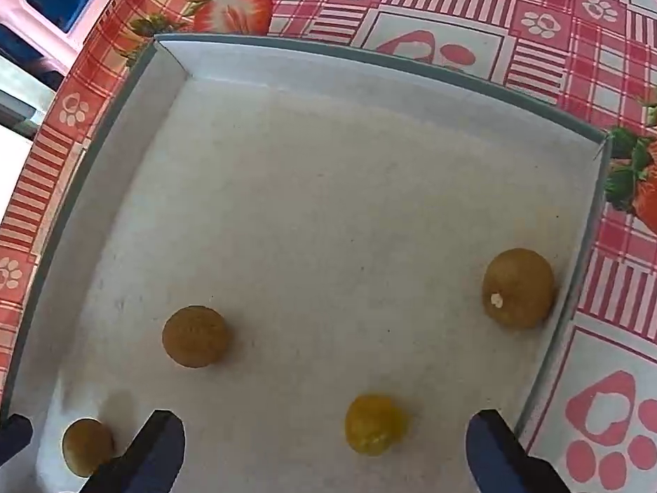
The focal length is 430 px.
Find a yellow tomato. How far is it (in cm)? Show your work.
Position in the image: (375, 421)
Opposite edges: (349, 444), (394, 403)
Apparent size = sqrt((394 - 349)**2 + (444 - 403)**2) = 61 px
Real size ~ 2.1 cm
Depth = focal length * real size / apparent size = 430 * 2.1 / 61 = 14.8 cm
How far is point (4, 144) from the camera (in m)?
0.958
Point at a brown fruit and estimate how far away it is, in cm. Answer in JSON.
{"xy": [519, 288], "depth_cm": 12.5}
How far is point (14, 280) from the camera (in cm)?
18.6
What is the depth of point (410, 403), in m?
0.150
